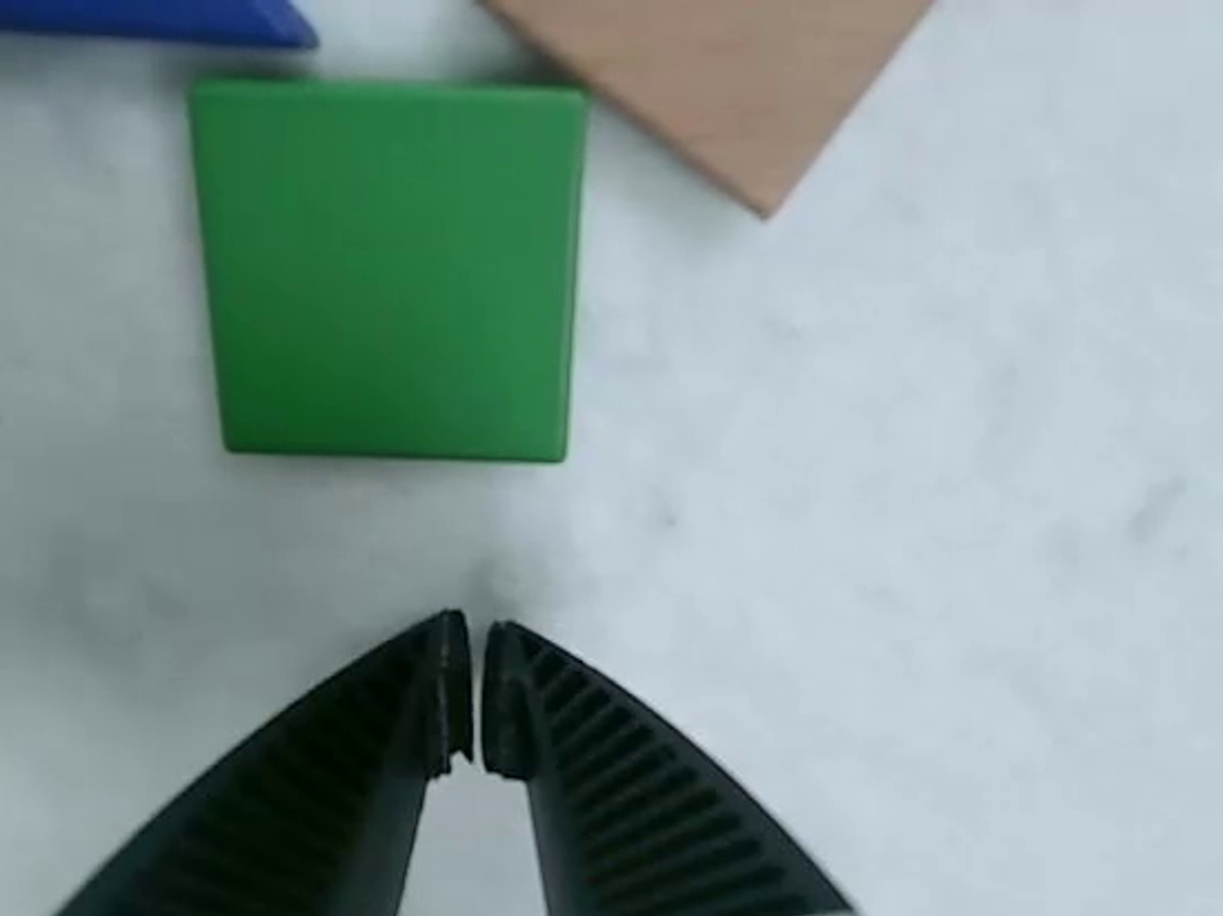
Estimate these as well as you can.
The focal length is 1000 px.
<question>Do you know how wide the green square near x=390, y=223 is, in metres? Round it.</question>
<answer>About 0.04 m</answer>
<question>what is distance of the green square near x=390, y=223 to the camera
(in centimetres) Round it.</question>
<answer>About 9 cm</answer>
